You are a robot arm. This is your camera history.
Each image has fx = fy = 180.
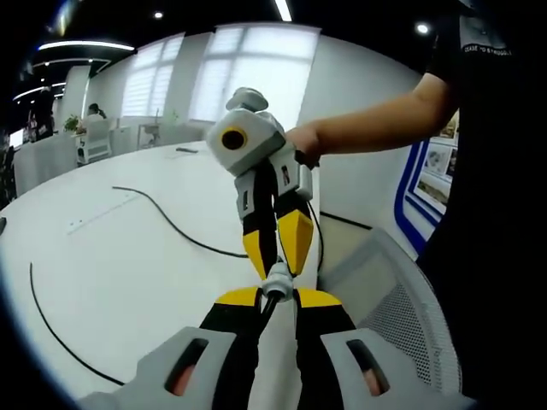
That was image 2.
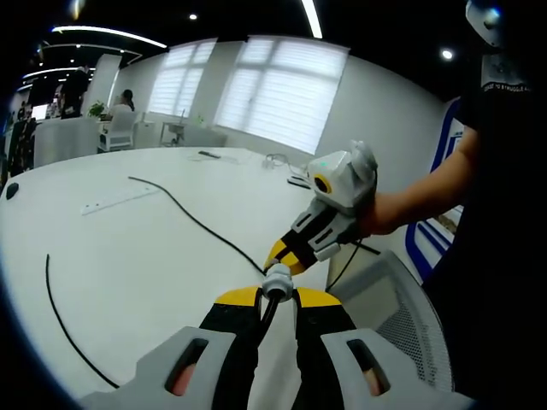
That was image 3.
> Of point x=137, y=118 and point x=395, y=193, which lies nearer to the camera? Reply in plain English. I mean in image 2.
Of the two, point x=137, y=118 and point x=395, y=193, the one nearest the camera is point x=395, y=193.
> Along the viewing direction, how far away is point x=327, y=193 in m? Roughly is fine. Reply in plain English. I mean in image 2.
Along the camera's viewing axis, point x=327, y=193 is 2.4 metres out.
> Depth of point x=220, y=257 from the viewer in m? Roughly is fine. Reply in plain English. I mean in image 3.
Seen from the camera, point x=220, y=257 lies at a depth of 0.4 metres.
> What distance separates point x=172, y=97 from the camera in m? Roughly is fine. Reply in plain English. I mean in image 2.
The distance from the camera to point x=172, y=97 comes out to 2.4 metres.
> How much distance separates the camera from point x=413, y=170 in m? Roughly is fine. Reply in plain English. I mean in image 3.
Point x=413, y=170 lies at roughly 1.9 metres from the camera.
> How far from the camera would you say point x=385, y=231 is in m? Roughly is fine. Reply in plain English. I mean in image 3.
Along the camera's viewing axis, point x=385, y=231 is 0.2 metres out.
